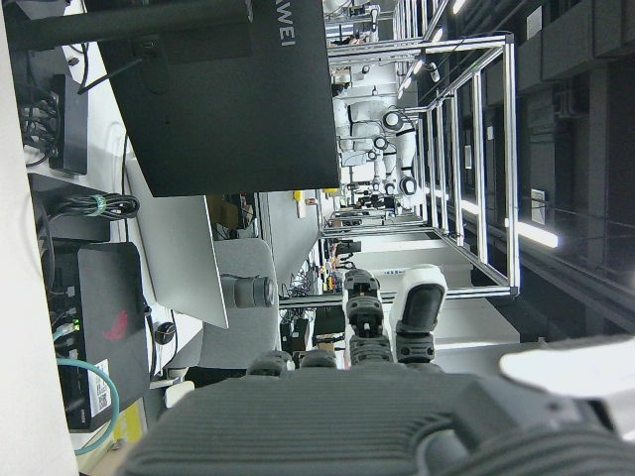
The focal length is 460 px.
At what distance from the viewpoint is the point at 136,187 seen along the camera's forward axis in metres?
0.862

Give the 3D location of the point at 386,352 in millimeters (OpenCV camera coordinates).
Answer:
(26, 43, 179)

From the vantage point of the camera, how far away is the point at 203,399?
9.3cm

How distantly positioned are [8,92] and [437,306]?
527 millimetres

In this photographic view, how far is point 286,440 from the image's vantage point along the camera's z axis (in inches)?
3.19

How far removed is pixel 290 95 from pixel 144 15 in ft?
0.685

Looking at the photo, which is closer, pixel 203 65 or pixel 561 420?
pixel 561 420

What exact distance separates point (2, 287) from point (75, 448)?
30.8 centimetres

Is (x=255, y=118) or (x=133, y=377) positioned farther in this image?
(x=133, y=377)

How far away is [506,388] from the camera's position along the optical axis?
0.244ft

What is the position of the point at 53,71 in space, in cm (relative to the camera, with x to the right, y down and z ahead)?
(-37.8, -24.2, 65.2)

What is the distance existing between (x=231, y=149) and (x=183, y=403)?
25.58 inches

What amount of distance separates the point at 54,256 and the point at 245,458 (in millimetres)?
614

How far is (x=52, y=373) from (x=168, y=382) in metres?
0.432

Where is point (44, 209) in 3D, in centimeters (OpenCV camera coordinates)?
(-34.7, -4.0, 57.9)

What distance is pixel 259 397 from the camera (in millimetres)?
93

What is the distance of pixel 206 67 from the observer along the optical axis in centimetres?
63.6

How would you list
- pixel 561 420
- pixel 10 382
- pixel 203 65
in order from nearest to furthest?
pixel 561 420 < pixel 10 382 < pixel 203 65

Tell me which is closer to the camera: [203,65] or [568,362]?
[568,362]

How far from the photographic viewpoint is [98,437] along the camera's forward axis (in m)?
0.721

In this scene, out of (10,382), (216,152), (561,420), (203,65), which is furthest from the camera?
(216,152)

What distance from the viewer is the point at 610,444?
6.5cm

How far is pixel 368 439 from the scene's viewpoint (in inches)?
3.12
